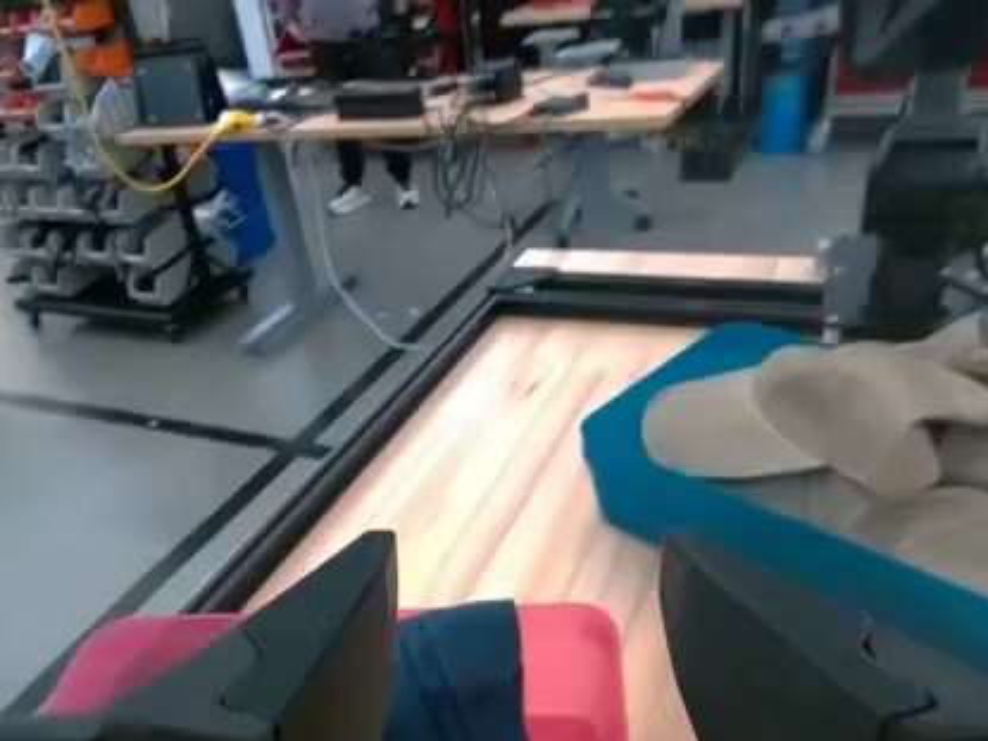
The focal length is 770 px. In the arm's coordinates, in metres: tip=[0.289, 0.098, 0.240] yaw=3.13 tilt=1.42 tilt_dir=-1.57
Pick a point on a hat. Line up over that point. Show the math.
Hat: at (458, 713)
Going straight down, the gripper lands: below the image
Gap right in the image ≈ -0.034 m
Gap up in the image ≈ 0.131 m
Image right, in the arm's axes = (cos(yaw), sin(yaw)) = (cos(3.13), sin(3.13)) = (-1.000, 0.012)
Image up, in the arm's axes = (-sin(yaw), cos(yaw)) = (-0.012, -1.000)
Move = gap right × image right + gap up × image up = -0.034 × (-1.000, 0.012) + 0.131 × (-0.012, -1.000) = (0.032, -0.131) m
Target = tip + move = (0.289, 0.098) + (0.032, -0.131) = (0.321, -0.033) m
Distance to move = √(0.032² + (-0.131)²) = 0.135 m
Lined up before the move (within 0.02 m)? 0.135 ≥ 0.02, so no
